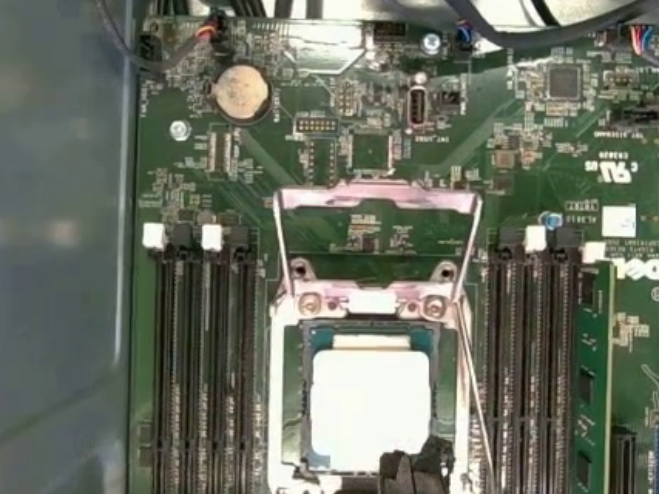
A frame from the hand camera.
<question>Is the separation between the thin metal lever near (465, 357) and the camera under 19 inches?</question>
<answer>Yes</answer>
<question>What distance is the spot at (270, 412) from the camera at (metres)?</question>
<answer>It's 0.235 metres away.</answer>
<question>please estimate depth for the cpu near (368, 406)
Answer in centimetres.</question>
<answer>I'd say 22.7 centimetres.</answer>
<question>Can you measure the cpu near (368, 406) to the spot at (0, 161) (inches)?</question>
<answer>About 5.6 inches apart.</answer>
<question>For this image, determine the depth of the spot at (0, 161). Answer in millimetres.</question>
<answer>That's 156 millimetres.</answer>
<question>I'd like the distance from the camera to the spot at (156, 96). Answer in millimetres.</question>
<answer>Somewhere near 236 millimetres.</answer>
